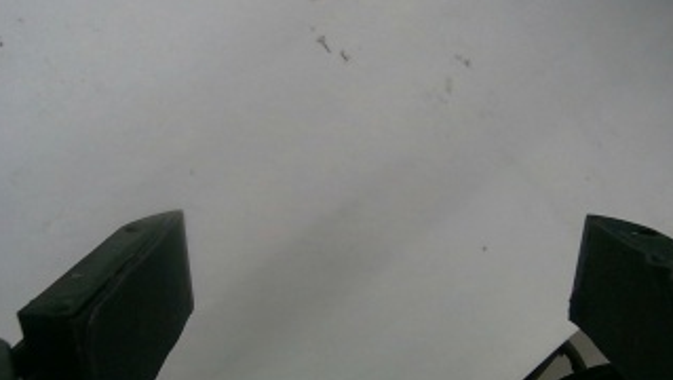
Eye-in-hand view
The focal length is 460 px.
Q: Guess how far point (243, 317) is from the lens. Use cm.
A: 17.8 centimeters
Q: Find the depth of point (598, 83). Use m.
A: 0.206 meters
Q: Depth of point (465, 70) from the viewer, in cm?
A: 19.8 centimeters
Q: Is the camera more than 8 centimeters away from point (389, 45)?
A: yes
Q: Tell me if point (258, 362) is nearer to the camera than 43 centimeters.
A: yes
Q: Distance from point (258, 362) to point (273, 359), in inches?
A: 0.2 inches
